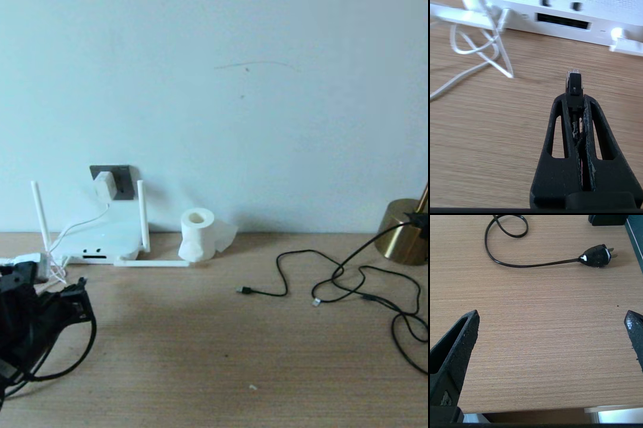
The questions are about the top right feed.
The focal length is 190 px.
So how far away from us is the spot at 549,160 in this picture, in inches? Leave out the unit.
3.2
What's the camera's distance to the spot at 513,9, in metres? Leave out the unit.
0.186
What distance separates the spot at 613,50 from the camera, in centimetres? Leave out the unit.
17.4
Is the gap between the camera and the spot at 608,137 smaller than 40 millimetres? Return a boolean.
false
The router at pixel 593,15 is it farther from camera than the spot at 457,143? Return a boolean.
true
